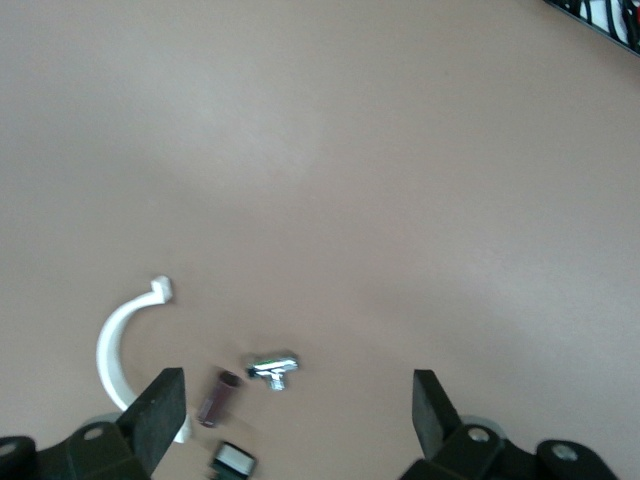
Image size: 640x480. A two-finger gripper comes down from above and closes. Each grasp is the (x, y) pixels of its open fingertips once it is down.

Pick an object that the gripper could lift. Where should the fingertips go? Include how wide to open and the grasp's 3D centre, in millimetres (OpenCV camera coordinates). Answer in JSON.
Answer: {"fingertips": [[203, 386], [237, 405]], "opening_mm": 48, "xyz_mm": [-125, 186, 471]}

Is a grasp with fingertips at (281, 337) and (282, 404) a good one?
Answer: Yes

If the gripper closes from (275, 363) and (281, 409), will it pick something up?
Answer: No

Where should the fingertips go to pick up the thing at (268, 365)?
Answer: [[272, 348], [277, 394]]

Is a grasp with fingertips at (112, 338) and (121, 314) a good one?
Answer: No

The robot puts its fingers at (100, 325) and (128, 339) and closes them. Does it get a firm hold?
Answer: Yes

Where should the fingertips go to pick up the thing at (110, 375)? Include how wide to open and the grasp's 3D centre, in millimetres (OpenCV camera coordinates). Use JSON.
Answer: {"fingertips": [[104, 320], [128, 332]], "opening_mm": 34, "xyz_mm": [-255, 102, 476]}

